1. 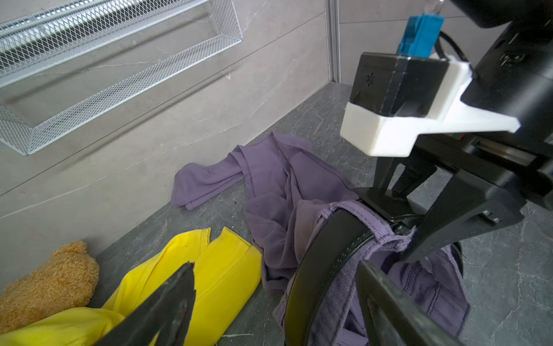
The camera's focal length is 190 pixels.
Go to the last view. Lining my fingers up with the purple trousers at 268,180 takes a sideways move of 1.9 centimeters left.
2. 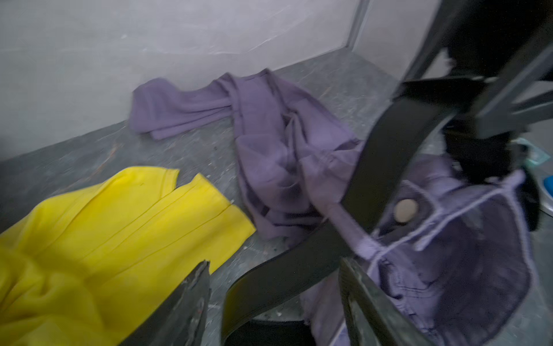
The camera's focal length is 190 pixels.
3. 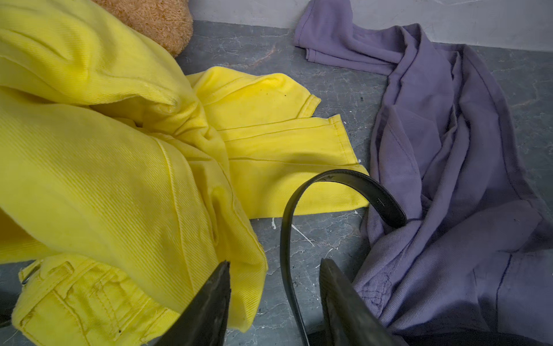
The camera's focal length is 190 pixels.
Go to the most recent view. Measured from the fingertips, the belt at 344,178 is 18.1 centimeters away.
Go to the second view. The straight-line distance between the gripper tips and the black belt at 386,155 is 9.3 centimeters.
